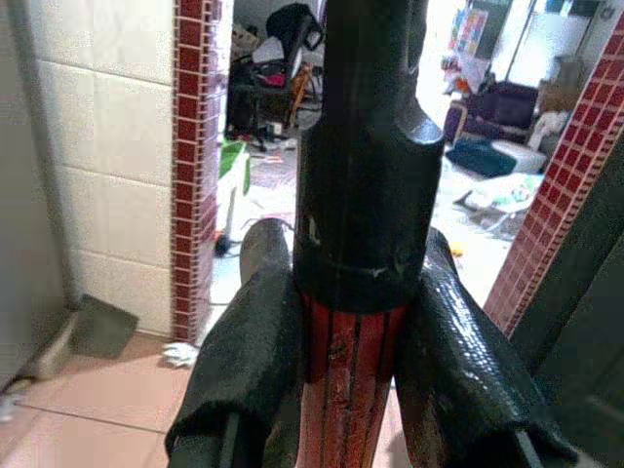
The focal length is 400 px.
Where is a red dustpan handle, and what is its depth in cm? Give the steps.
Location: (350, 390)
Edges: (308, 382), (389, 386)
Span in pixels = sqrt((389 - 308)^2 + (386 - 382)^2) = 81 px
Actual span ≈ 1.7 cm
Depth = focal length * actual span / span in pixels = 400 * 1.7 / 81 = 8.4 cm
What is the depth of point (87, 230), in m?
1.024
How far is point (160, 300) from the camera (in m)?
1.099
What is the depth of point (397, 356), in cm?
7.9
